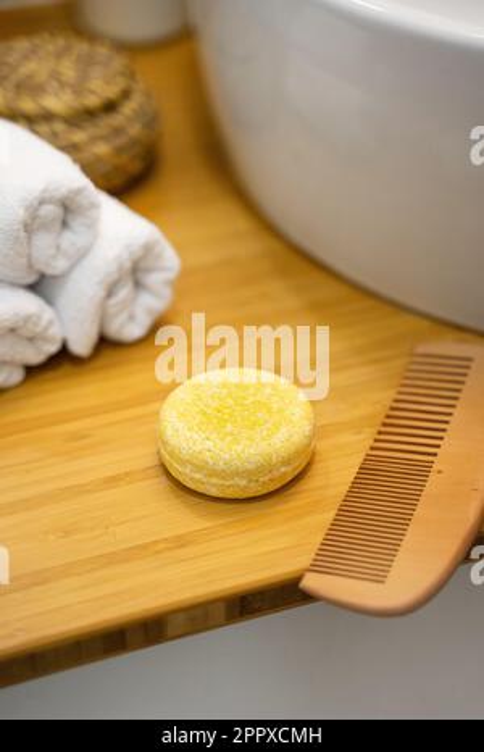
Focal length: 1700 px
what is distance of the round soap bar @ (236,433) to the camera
In this image, the depth of the round soap bar @ (236,433) is roughly 707 mm.
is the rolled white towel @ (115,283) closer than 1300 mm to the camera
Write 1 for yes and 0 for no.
1
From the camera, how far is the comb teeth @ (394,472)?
Seen from the camera, the comb teeth @ (394,472) lies at a depth of 721 mm.
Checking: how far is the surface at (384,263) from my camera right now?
The distance from the camera to the surface at (384,263) is 808 mm.
